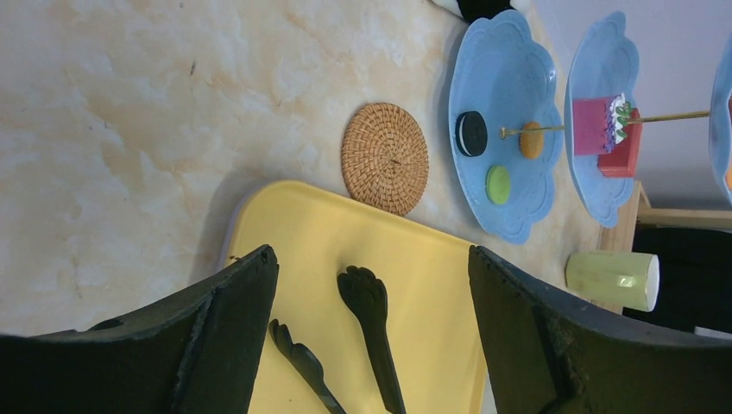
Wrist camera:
Query: If the camera pans right, does the orange cookie at (526, 147) leave the frame later or earlier than whatever is at the centre right now?
Result: Later
Query: To slip past the orange cookie at (526, 147) without contact, should the gripper travel along the left or right part of the frame?
Result: Left
